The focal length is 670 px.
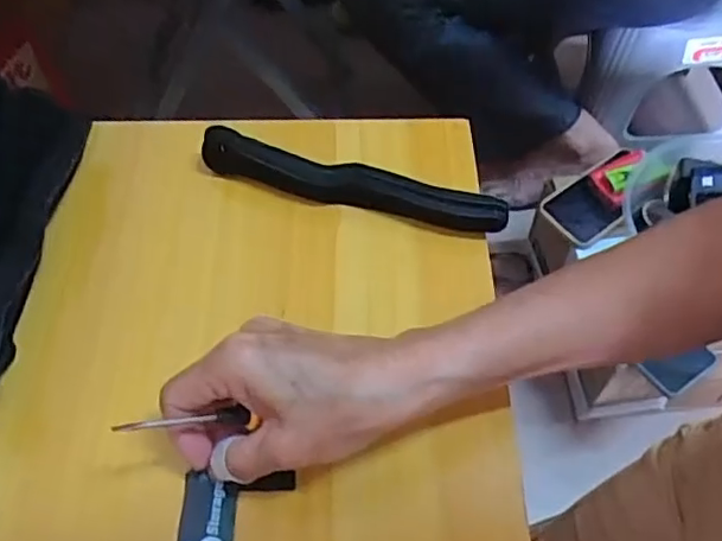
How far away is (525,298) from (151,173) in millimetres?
280

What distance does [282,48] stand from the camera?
3.782 feet

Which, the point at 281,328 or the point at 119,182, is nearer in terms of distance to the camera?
the point at 281,328

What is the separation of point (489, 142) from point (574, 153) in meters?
0.125

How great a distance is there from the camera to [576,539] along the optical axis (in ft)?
1.416

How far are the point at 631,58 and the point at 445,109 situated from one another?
0.258 metres

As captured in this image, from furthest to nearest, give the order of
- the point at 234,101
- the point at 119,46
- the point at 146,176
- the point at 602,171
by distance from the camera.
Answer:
1. the point at 119,46
2. the point at 234,101
3. the point at 602,171
4. the point at 146,176

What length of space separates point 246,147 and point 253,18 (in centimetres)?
76.5

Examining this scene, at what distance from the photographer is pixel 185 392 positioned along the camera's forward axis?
307 mm

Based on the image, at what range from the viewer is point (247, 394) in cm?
29.7

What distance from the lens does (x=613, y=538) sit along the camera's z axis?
420 millimetres

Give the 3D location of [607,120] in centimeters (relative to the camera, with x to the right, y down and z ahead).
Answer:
(36.1, -22.0, 96.8)

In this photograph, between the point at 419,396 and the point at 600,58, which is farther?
the point at 600,58

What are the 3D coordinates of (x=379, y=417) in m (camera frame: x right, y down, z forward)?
(0.008, 0.063, 0.289)

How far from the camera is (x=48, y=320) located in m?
0.429

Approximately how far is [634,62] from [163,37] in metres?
0.720

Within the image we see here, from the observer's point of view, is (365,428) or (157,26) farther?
(157,26)

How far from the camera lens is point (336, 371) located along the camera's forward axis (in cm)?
29.4

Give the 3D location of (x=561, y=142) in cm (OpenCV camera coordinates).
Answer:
(28.7, -18.2, 94.8)

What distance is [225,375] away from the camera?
29.6 cm

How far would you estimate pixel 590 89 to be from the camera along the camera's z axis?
921mm

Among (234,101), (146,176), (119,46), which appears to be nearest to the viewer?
(146,176)
